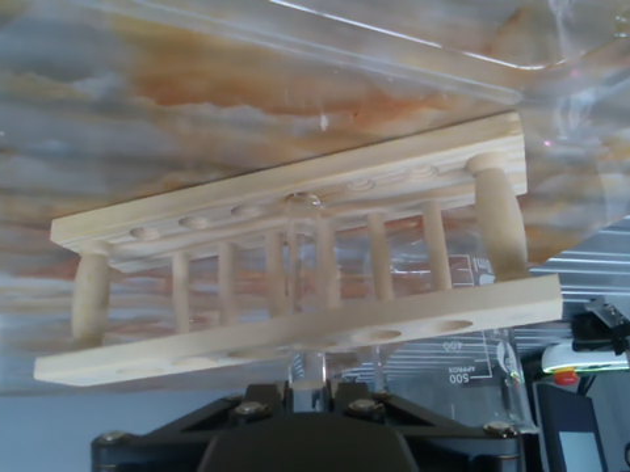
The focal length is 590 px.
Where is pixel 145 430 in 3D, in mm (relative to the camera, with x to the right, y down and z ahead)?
(-277, 317, 975)

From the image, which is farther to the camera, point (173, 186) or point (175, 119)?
point (173, 186)

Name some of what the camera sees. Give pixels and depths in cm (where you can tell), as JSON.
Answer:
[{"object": "wooden rack", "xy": [288, 184], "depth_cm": 27.4}, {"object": "test tube", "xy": [309, 283]}]

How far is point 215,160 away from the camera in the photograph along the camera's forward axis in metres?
0.27

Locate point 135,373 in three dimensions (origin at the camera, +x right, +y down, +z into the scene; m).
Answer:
(-0.087, 0.066, 0.289)

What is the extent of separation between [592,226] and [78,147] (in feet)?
1.01

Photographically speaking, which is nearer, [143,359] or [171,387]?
[143,359]

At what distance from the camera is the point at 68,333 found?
53.4cm

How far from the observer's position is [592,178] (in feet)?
1.04

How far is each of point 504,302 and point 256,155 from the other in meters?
0.12

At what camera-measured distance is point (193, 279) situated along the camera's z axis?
1.394 feet

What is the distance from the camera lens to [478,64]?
0.22 m

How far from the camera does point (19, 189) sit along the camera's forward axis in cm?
28.1

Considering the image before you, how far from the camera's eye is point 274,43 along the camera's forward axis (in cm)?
20.0

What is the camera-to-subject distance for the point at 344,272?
0.43 metres

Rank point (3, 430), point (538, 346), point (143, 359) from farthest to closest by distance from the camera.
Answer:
point (3, 430)
point (538, 346)
point (143, 359)

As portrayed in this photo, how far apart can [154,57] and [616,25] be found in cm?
15.9

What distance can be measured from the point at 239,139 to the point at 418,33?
0.09m
